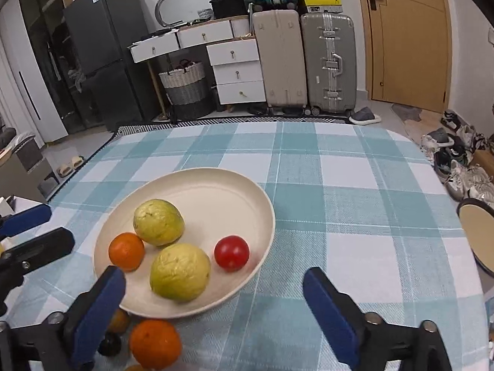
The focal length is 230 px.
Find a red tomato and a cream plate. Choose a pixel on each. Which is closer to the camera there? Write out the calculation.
Red tomato: at (231, 252), depth ≈ 18.7 cm
Cream plate: at (234, 188), depth ≈ 27.3 cm
Compare the depths: 18.7 < 27.3
Closer to the camera: red tomato
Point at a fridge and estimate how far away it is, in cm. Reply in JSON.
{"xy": [98, 53], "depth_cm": 148.6}
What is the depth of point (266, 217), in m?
0.22
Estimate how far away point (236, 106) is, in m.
1.67
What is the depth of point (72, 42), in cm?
150.7
